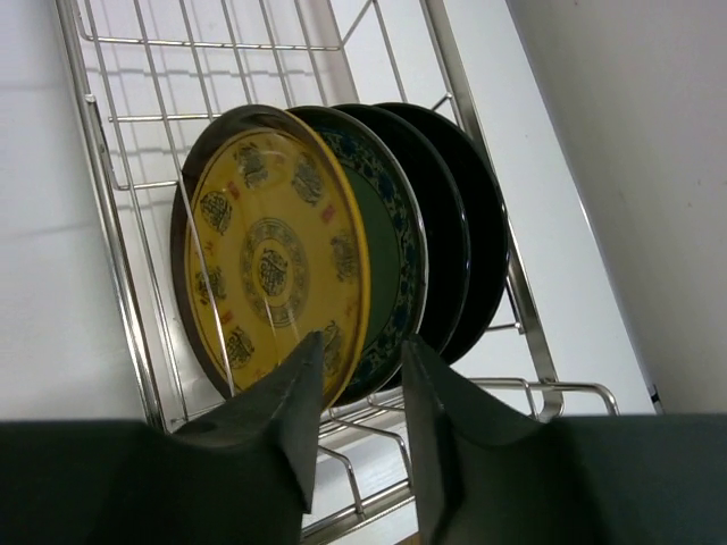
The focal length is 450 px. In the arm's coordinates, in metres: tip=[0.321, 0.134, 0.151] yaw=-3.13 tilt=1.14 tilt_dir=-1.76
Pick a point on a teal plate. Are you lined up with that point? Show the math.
Teal plate: pixel (397, 256)
Where the gripper would land if it went straight down: (265, 366)
Gap right in the image ≈ 0.029 m
Gap up in the image ≈ 0.043 m
Image right, in the arm's axes = (cos(yaw), sin(yaw)) = (cos(-3.13), sin(-3.13)) = (-1.000, -0.012)
Image up, in the arm's axes = (-sin(yaw), cos(yaw)) = (0.012, -1.000)
Move = gap right × image right + gap up × image up = 0.029 × (-1.000, -0.012) + 0.043 × (0.012, -1.000) = (-0.028, -0.043) m
Target = tip + move = (0.321, 0.134) + (-0.028, -0.043) = (0.293, 0.091) m
Length of the move = √((-0.028)² + (-0.043)²) = 0.051 m
Lined up (within 0.02 m)? 0.051 ≥ 0.02, so no
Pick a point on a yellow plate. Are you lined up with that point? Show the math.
Yellow plate: pixel (270, 267)
Where the gripper would land if it went straight down: (265, 366)
Gap right in the image ≈ -0.017 m
Gap up in the image ≈ 0.044 m
Image right, in the arm's axes = (cos(yaw), sin(yaw)) = (cos(-3.13), sin(-3.13)) = (-1.000, -0.012)
Image up, in the arm's axes = (-sin(yaw), cos(yaw)) = (0.012, -1.000)
Move = gap right × image right + gap up × image up = -0.017 × (-1.000, -0.012) + 0.044 × (0.012, -1.000) = (0.018, -0.044) m
Target = tip + move = (0.321, 0.134) + (0.018, -0.044) = (0.339, 0.090) m
Length of the move = √(0.018² + (-0.044)²) = 0.048 m
Lined up (within 0.02 m)? 0.048 ≥ 0.02, so no
